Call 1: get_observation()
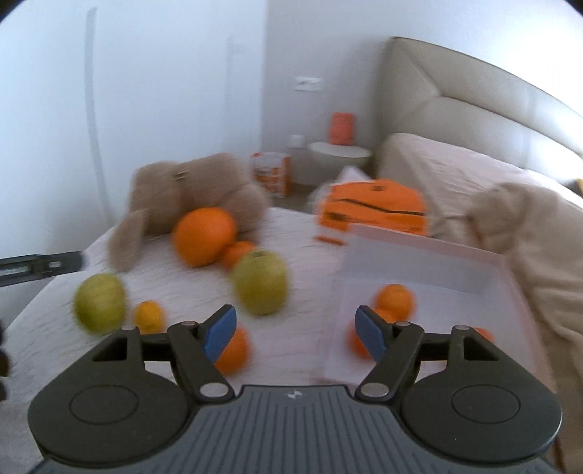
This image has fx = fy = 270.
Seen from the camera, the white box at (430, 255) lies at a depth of 29 cm.
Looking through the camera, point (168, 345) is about 8 cm away.
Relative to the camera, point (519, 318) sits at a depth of 20 cm.
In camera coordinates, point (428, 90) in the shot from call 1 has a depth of 114 cm.
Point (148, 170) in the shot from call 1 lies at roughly 32 cm from the camera.
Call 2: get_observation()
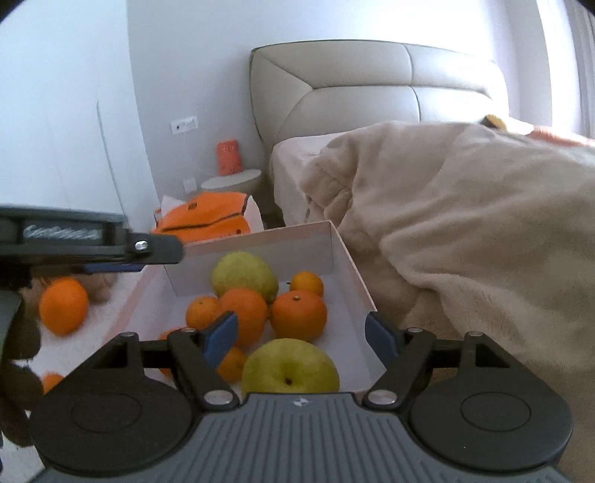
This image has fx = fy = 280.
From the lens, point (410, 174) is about 23 cm away.
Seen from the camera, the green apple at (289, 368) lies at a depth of 14 cm.
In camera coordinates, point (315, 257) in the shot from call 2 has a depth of 30 cm.
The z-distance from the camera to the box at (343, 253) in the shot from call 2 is 23 cm.
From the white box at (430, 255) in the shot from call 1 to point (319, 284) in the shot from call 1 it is 14 cm.
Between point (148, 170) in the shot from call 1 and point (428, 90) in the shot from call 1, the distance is 142 cm.
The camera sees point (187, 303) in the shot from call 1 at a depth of 28 cm.
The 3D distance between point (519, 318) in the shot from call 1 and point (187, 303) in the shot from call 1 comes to 35 cm.
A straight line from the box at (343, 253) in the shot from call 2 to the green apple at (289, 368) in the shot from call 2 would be 12 cm long.
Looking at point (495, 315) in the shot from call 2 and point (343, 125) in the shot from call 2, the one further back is point (343, 125) in the shot from call 2.
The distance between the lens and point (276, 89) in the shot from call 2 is 126 cm.
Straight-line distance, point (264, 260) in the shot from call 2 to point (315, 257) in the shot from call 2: 5 cm.
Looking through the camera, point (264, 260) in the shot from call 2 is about 29 cm away.
